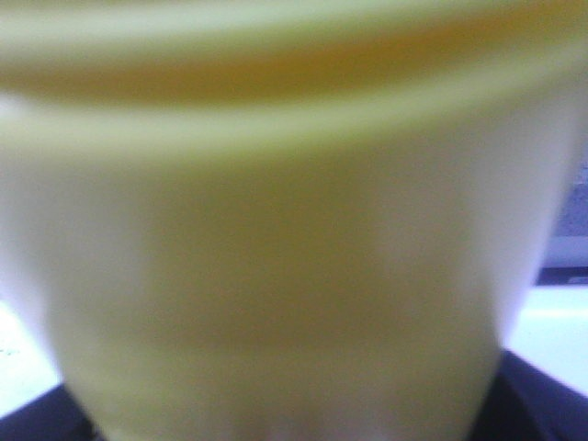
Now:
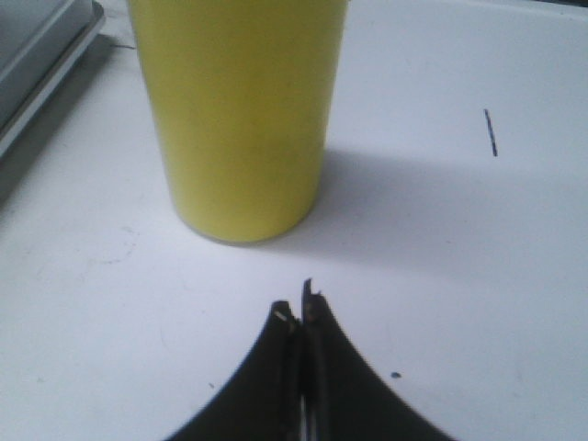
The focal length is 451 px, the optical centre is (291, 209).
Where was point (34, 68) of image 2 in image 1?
out of view
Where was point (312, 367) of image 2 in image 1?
on the gripper
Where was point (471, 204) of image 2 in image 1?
out of view
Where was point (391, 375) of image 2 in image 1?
out of view
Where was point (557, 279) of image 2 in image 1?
out of view
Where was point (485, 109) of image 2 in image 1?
out of view
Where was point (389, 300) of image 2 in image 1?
out of view
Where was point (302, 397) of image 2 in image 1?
on the gripper
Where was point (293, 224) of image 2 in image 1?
out of view
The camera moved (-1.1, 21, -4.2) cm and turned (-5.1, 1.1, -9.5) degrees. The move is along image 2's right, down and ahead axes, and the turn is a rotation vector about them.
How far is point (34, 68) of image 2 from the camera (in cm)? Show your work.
Match in image 1: out of view, so can't triangulate
Depth ≈ 20.0 cm
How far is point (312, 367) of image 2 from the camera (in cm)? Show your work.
Match in image 1: it moves with the camera, so can't triangulate
Depth ≈ 8.4 cm
